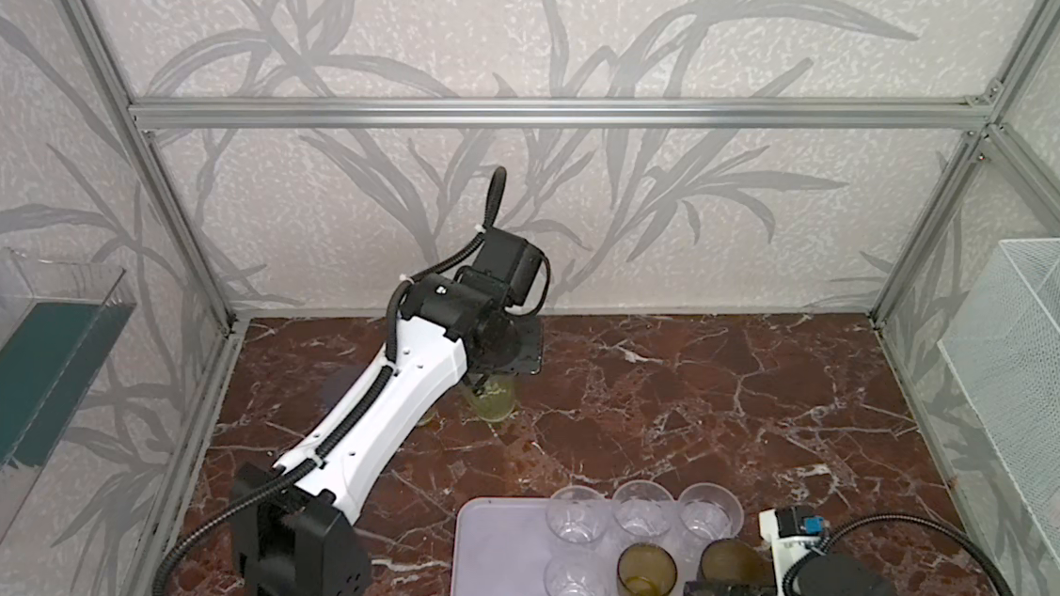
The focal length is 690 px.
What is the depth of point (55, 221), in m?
0.851
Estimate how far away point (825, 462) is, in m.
1.044
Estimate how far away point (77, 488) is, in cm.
89.3
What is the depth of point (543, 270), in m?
1.221
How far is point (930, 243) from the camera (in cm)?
112.6
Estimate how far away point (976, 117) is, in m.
0.965
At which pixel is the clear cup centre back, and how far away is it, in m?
(643, 509), 0.936 m
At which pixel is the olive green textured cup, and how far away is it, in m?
(644, 576), 0.906 m
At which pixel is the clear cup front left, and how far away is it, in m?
(576, 513), 0.927 m
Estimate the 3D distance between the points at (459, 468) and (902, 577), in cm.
62.9
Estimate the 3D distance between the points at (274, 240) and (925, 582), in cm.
110.4
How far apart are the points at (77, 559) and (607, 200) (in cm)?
90.3
